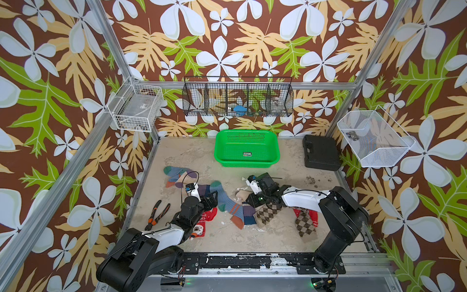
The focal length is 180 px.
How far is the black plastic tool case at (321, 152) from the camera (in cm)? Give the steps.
Real size ≈ 20.5 cm
Opposite edges: (304, 152), (338, 152)
Size in the image = 338 - 304 = 34 px
Distance = focal length * real size / size in the image = 180 * 20.5 / 34 = 108.5 cm
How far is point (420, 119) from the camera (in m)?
0.631
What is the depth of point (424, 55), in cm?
62.6
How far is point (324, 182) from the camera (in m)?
1.035
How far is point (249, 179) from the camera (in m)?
0.872
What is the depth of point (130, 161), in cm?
97.2
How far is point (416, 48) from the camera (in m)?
0.653
